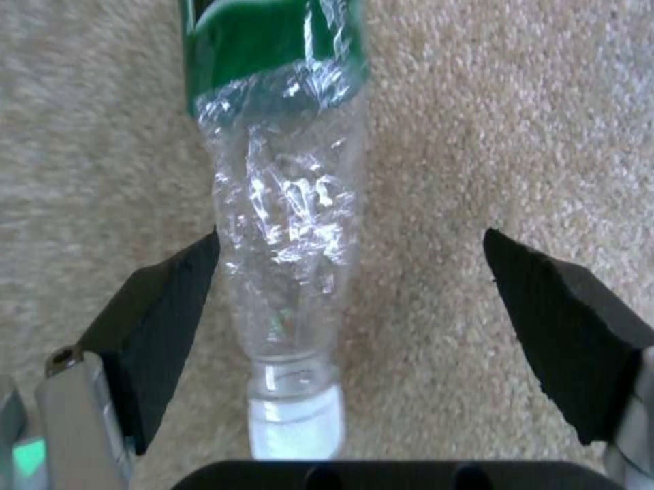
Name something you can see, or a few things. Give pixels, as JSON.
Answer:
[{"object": "green bottle", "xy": [278, 205]}]

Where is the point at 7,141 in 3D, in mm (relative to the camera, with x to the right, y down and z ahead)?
(-112, -26, 114)

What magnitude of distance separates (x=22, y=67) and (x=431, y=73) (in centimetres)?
14.9

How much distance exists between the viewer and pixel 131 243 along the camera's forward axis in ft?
0.37

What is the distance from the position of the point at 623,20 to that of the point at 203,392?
7.69 inches

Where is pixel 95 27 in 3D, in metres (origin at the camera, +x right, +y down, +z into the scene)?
(-0.085, -0.059, 0.119)

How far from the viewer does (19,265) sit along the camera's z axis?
0.364ft

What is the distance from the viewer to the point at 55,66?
0.385 ft

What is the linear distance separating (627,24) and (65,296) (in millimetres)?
222

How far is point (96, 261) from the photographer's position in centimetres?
11.2

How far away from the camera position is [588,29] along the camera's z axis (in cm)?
12.5

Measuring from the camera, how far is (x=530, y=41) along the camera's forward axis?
0.12 meters

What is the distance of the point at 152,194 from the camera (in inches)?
4.50

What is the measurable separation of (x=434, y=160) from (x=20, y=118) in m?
0.15

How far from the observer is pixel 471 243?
0.13 m
